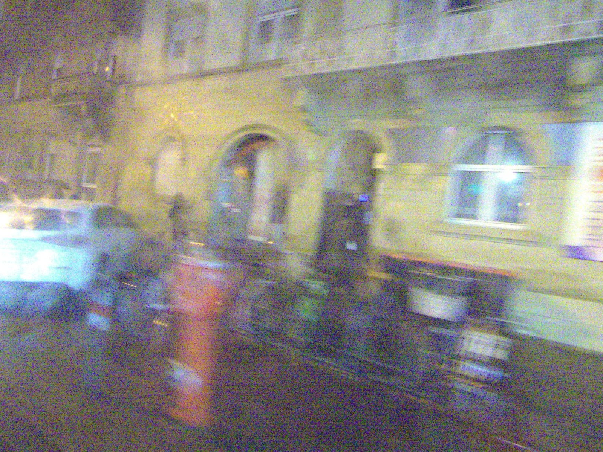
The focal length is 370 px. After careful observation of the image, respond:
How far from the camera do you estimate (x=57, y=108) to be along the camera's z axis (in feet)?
45.0

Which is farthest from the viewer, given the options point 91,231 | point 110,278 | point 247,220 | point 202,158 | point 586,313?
point 247,220

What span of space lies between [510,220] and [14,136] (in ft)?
69.4

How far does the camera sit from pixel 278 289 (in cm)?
482

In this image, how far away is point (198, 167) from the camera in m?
11.0

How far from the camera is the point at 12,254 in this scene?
184 inches

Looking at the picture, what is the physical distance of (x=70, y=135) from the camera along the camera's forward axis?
14.3 metres

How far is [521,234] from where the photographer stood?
6735 millimetres

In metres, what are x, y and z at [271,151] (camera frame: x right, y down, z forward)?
(-0.85, -1.97, 10.26)

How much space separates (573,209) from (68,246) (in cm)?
787

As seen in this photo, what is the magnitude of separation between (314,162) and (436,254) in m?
3.47

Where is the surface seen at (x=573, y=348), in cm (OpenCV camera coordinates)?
(440, 191, 616)

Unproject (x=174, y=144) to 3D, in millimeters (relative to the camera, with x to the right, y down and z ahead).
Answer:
(-4128, -2547, 11978)

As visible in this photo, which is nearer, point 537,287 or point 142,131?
point 537,287

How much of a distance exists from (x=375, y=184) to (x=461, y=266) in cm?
494

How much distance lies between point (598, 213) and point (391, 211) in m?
3.43

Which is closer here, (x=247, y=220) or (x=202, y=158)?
(x=202, y=158)

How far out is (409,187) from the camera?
25.9ft

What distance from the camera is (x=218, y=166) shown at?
1066 cm

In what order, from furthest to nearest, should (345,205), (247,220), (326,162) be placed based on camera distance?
(247,220), (345,205), (326,162)

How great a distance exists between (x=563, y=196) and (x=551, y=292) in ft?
5.30

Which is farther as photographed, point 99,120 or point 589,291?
point 99,120

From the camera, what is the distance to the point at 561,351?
616cm
